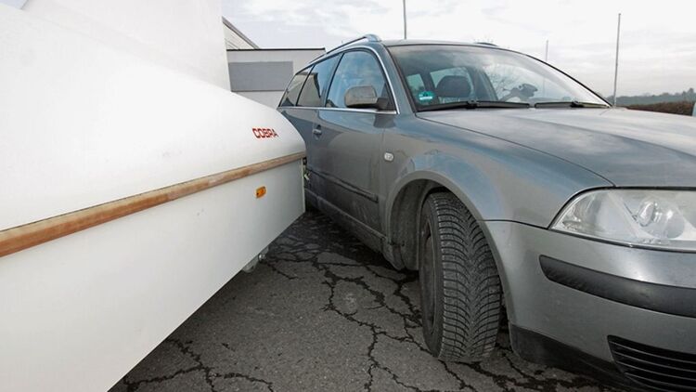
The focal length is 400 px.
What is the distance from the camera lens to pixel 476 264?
5.34ft

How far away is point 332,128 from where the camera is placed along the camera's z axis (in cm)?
304

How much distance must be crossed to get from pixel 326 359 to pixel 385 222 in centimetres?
80

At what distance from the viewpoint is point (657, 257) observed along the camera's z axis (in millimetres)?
1108

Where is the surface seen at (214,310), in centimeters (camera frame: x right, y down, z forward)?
(-79, 68, 238)

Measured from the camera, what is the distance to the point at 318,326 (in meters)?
2.17

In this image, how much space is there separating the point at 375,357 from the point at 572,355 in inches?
35.0

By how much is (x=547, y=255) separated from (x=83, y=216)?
1336 mm

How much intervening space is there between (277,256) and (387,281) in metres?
0.98

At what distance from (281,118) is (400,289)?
1.48 m

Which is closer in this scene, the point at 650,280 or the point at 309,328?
the point at 650,280

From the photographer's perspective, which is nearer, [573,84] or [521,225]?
[521,225]

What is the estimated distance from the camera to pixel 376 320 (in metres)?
2.24

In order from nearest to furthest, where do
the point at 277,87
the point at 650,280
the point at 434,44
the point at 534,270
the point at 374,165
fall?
the point at 650,280, the point at 534,270, the point at 374,165, the point at 434,44, the point at 277,87

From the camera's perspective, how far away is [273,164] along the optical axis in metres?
2.37

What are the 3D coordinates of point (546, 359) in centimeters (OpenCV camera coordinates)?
(67, 55, 136)

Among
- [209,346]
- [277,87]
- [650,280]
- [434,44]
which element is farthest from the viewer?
[277,87]

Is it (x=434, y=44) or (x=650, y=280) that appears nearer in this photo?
(x=650, y=280)

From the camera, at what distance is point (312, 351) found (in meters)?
1.95

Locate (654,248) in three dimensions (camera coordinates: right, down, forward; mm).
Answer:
(853, 146, 1115)

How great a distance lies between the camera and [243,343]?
203 cm

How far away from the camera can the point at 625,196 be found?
118 centimetres

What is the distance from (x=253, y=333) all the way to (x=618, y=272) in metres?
1.68
